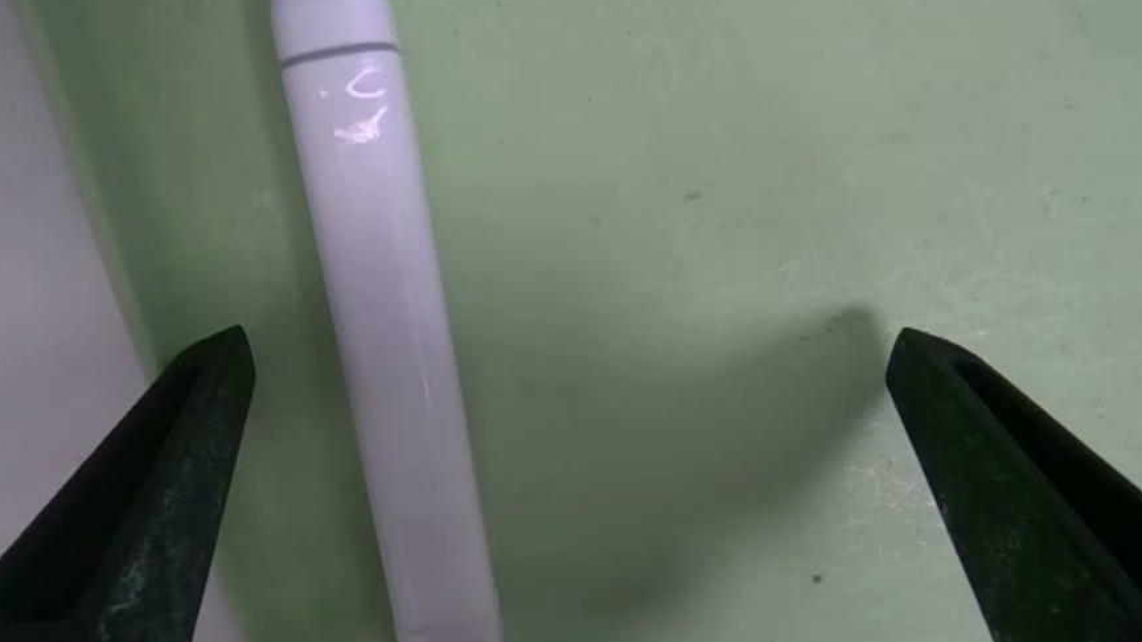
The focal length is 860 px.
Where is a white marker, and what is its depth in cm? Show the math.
Location: (336, 38)
Edges: (345, 377), (453, 357)
Size in pixels = √((453 - 345)² + (377 - 357)²) = 110 px
Actual size ≈ 1.5 cm
Depth = focal length · actual size / size in pixels = 860 · 1.5 / 110 = 11.7 cm
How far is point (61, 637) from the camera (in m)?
0.072
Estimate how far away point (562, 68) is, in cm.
12.4
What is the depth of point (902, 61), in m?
0.124
